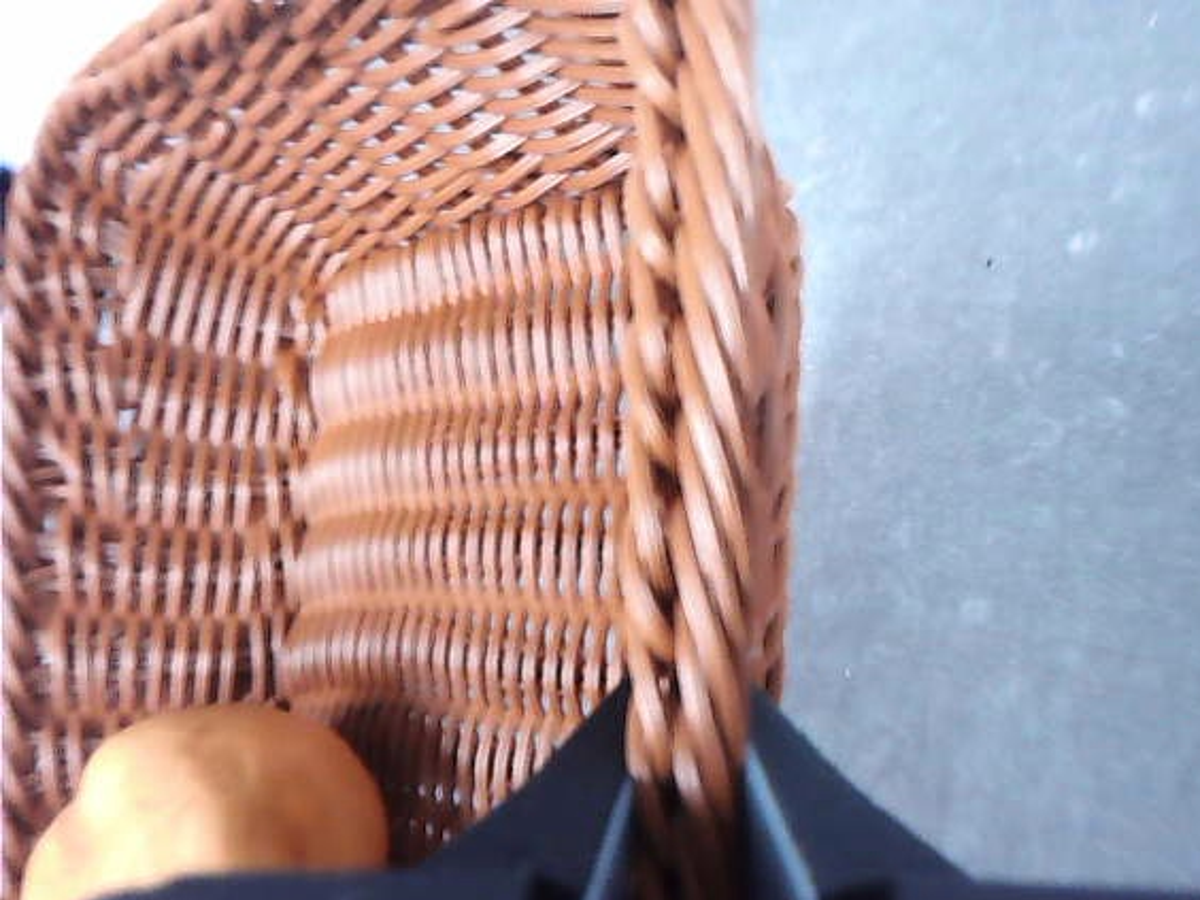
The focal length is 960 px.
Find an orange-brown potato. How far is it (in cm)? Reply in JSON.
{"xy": [203, 809], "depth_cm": 16.5}
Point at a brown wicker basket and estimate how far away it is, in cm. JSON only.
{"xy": [428, 490], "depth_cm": 20.5}
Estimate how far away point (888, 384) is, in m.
0.439
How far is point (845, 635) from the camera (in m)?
0.391
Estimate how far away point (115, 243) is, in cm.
20.7
